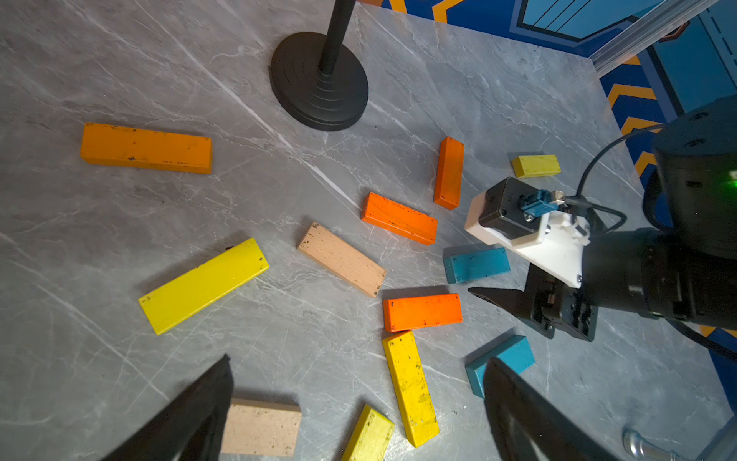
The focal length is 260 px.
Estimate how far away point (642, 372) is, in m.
0.397
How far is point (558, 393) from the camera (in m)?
0.328
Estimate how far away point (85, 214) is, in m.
0.200
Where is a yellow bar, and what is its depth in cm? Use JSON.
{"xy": [175, 301], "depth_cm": 19.6}
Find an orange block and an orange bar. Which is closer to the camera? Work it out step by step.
Orange block: at (385, 213), depth ≈ 28.1 cm
Orange bar: at (449, 179), depth ≈ 32.8 cm
Comparison: 28.1 < 32.8
Answer: orange block
